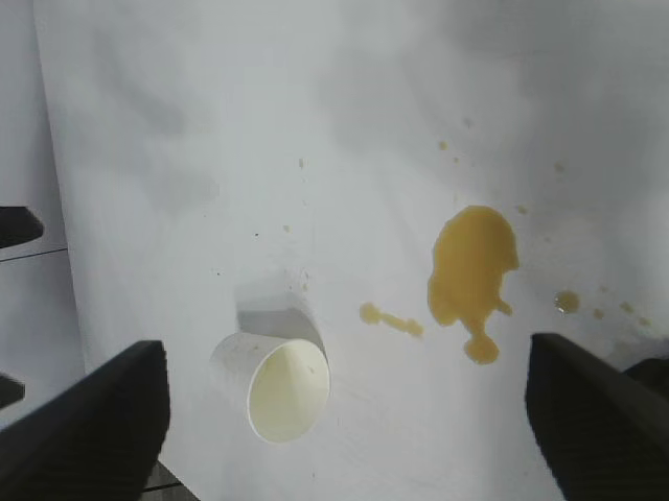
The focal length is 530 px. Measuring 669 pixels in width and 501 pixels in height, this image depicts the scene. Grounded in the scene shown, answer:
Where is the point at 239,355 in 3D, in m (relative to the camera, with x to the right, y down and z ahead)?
(-0.067, 0.081, 0.370)

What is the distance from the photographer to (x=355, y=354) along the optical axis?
0.365 meters

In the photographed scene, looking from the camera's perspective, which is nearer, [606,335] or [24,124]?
[606,335]

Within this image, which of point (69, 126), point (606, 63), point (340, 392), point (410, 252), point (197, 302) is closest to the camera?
point (606, 63)

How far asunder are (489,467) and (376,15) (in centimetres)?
26.4

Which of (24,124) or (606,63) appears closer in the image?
(606,63)

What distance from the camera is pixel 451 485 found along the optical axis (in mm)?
326

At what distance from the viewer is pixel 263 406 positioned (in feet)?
1.382

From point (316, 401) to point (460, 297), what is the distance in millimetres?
164

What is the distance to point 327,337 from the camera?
0.384 meters

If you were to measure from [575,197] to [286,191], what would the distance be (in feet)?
0.664

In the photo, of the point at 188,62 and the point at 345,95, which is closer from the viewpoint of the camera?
the point at 345,95

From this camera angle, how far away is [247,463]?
498 millimetres

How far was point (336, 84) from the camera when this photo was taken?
334mm

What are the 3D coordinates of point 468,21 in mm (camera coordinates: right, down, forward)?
(65, -108, 267)

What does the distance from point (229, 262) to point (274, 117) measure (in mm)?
140

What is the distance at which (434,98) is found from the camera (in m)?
0.287

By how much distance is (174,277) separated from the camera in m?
0.538

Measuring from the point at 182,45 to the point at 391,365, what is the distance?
31.0 centimetres

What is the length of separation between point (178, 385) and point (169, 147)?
0.844ft

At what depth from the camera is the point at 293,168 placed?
1.235ft

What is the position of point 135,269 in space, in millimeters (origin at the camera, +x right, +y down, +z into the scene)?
(-225, 35, 599)

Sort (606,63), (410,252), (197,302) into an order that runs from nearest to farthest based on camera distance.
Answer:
(606,63) < (410,252) < (197,302)
